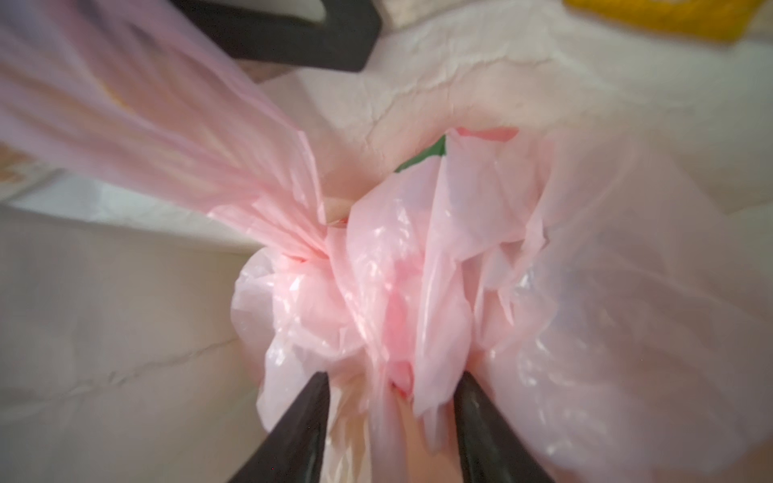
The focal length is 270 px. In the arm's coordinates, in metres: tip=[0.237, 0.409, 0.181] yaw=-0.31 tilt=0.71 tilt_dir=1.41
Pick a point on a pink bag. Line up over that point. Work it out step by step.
Pink bag: at (447, 260)
Spot straight below the gripper: (387, 386)
Gap right in the picture: about 0.021 m
Gap up in the picture: about 0.037 m
Picture right, in the arm's axes = (cos(yaw), sin(yaw)) = (cos(-0.31), sin(-0.31)) = (0.952, -0.305)
Picture up, in the arm's axes = (-sin(yaw), cos(yaw)) = (0.305, 0.952)
Move = gap right * picture right + gap up * picture up = 0.021 * (0.952, -0.305) + 0.037 * (0.305, 0.952) = (0.031, 0.029) m
Target = tip + move = (0.237, 0.409) + (0.031, 0.029) = (0.268, 0.438) m
Distance to move = sqrt(0.031^2 + 0.029^2) = 0.042 m
Already lined up (within 0.02 m)? 0.042 >= 0.02, so no
